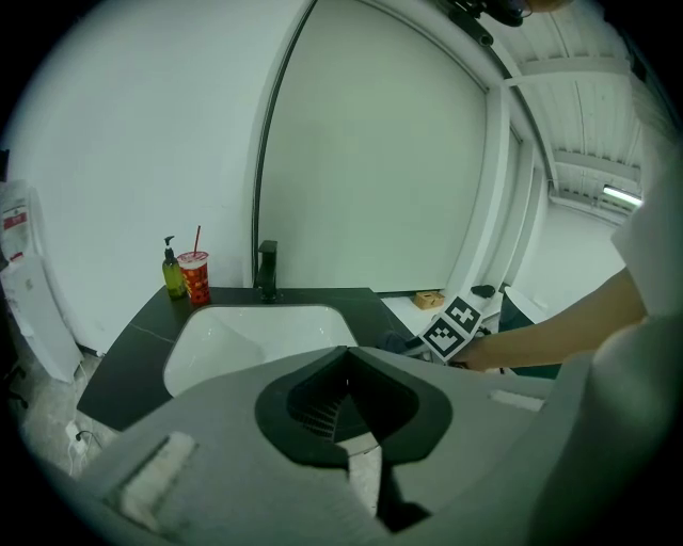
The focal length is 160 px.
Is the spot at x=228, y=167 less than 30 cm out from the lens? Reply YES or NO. NO
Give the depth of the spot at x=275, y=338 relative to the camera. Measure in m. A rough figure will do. 0.41 m
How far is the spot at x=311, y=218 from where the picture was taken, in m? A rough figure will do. 0.76 m
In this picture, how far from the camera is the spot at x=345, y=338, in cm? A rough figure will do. 40 cm
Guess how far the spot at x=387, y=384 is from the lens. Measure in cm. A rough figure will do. 7 cm
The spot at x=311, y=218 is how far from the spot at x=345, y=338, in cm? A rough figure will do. 59 cm
